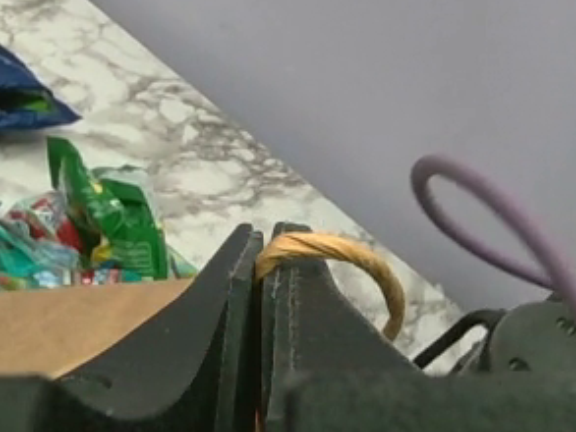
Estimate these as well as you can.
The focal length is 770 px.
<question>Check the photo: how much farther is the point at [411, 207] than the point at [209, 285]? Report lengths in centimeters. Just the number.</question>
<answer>80.6</answer>
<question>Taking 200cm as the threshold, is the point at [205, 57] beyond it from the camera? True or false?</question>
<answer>false</answer>
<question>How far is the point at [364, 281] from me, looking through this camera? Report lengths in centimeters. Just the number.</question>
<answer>82.7</answer>
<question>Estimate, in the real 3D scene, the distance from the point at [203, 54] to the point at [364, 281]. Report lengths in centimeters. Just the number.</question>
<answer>37.9</answer>
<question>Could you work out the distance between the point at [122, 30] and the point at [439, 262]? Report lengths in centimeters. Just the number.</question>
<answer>50.2</answer>
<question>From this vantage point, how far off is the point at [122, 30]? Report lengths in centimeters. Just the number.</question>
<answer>99.8</answer>
